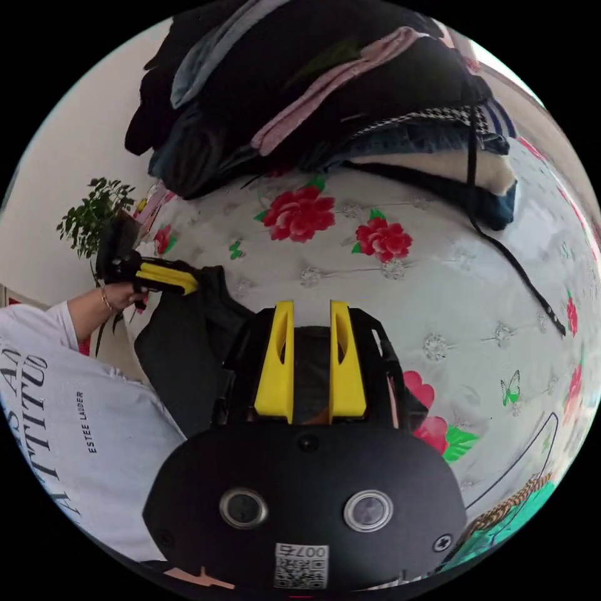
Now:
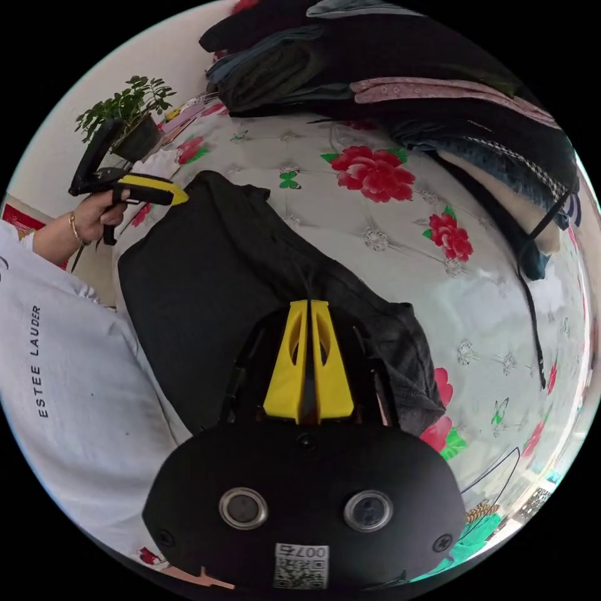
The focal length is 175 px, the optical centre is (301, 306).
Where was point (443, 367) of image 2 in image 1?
[412, 370]
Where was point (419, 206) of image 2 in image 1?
[343, 225]
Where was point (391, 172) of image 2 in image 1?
[312, 206]
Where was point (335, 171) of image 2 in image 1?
[267, 228]
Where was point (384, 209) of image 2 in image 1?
[312, 245]
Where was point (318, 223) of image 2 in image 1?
[263, 281]
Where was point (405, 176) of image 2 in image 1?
[325, 202]
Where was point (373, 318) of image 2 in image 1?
[318, 348]
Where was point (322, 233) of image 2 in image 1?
[267, 289]
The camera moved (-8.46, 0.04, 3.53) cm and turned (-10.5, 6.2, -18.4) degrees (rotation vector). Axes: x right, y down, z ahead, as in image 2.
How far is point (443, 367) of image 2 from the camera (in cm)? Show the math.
Match in image 1: (412, 370)
Lens distortion: too large to triangulate
Estimated depth ≈ 15.6 cm
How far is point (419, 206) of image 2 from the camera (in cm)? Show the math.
Match in image 1: (343, 225)
Lens distortion: too large to triangulate
Estimated depth ≈ 18.8 cm
